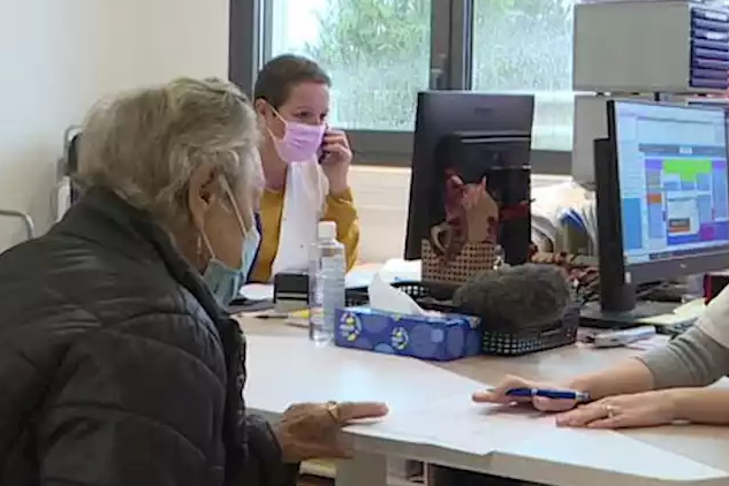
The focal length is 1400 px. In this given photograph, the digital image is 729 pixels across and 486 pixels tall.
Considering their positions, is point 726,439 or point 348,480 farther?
point 348,480

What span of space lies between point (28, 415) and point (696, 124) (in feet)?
5.82

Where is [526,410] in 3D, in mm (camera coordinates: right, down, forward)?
(220, 227, 1882)

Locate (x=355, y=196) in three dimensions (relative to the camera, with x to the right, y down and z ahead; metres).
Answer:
(-0.03, -0.15, 4.54)

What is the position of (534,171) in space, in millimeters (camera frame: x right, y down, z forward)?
(537, -227, 4381)

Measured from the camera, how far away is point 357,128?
4846 millimetres

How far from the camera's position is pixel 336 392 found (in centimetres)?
198

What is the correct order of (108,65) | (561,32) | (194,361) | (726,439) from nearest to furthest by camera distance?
(194,361) < (726,439) < (561,32) < (108,65)

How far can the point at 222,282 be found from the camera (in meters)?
2.01

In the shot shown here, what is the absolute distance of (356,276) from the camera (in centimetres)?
307

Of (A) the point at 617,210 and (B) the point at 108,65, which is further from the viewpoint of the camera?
(B) the point at 108,65

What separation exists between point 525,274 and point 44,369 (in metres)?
1.11

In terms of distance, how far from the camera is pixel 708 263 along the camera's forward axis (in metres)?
2.78

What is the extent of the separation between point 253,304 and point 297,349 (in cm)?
48

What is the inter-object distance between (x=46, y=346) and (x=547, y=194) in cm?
210

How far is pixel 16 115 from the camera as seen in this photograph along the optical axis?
15.8ft

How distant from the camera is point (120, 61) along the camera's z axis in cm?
522

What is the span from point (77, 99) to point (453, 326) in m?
3.12

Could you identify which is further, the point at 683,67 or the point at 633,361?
the point at 683,67

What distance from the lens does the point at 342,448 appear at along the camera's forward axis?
1780mm

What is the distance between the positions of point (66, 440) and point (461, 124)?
148 centimetres

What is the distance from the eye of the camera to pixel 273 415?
6.11 ft

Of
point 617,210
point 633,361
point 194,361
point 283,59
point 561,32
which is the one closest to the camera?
point 194,361
